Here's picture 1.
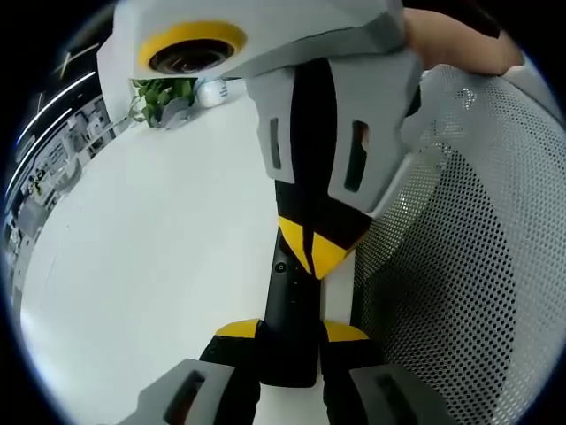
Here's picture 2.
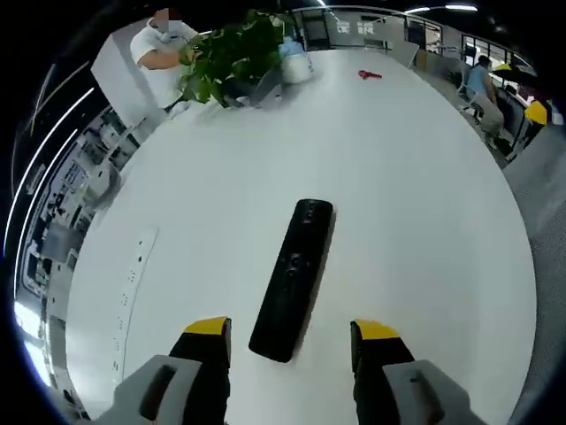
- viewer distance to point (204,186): 26.4 centimetres
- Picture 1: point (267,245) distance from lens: 16.8 centimetres
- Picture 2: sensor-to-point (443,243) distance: 14.4 centimetres
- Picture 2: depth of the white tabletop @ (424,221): 16.1 centimetres
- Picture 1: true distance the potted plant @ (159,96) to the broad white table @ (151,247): 53.1 centimetres
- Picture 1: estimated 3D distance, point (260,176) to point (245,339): 19.7 centimetres
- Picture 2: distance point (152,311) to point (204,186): 20.1 centimetres
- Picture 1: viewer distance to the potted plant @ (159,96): 35.7 centimetres
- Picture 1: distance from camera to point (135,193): 22.8 centimetres
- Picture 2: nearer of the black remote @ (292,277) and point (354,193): The black remote @ (292,277)
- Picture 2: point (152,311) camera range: 17.4 centimetres
